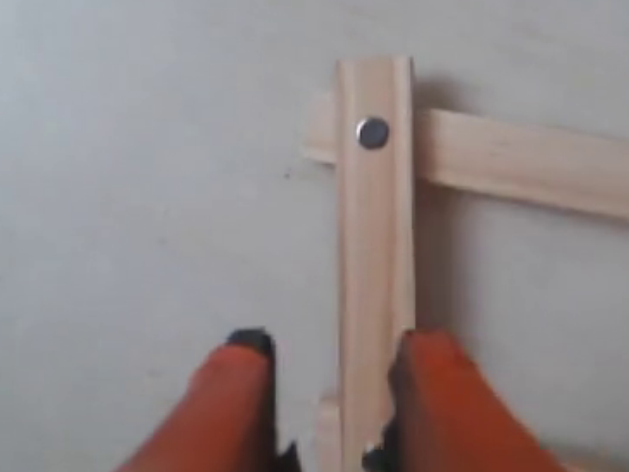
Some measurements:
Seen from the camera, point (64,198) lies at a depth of 21 cm.
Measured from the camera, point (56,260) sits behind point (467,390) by 12 cm.
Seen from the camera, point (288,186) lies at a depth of 21 cm.
